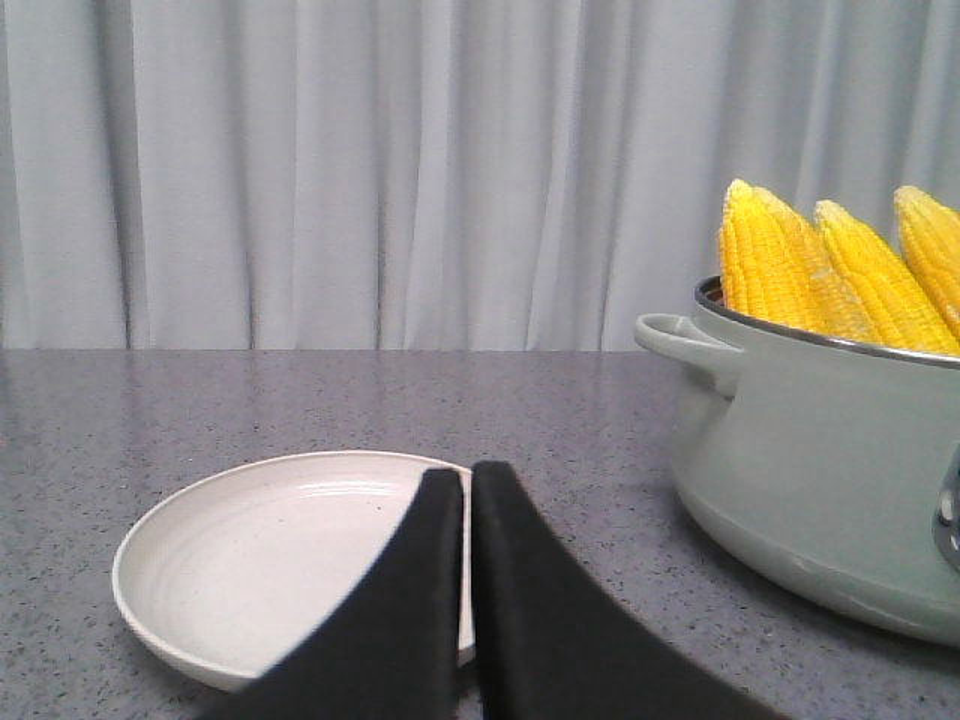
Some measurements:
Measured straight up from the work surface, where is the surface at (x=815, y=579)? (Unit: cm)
2.9
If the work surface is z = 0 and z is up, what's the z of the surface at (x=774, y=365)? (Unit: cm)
11.7
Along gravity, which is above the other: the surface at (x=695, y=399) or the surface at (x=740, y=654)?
surface at (x=695, y=399)
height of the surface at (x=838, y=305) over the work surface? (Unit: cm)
12.9
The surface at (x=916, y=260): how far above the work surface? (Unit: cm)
15.0
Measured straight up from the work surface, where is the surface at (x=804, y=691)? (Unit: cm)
0.0
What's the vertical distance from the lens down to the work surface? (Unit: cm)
20.8
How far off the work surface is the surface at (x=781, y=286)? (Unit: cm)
14.2
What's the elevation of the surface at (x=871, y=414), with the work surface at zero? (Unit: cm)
10.8
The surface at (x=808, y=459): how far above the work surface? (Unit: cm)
8.2
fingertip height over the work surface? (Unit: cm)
15.0
